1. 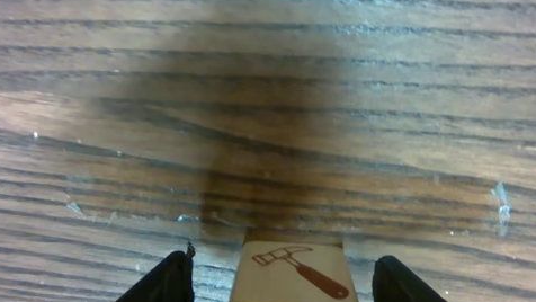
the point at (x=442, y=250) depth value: 109 mm
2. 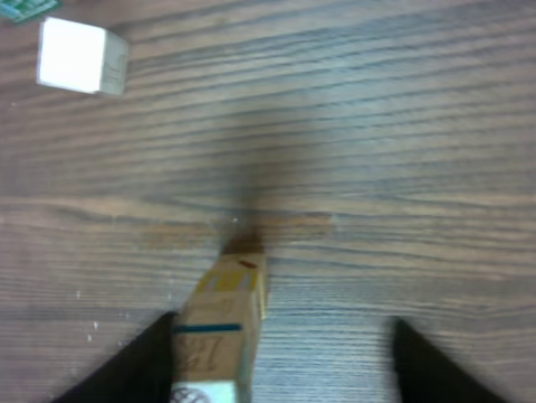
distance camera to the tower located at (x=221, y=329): 136 mm
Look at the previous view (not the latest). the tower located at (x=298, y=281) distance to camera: 91 mm
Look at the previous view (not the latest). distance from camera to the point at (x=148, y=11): 100 mm
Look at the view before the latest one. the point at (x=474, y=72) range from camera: 98 mm
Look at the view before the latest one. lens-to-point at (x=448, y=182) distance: 105 mm
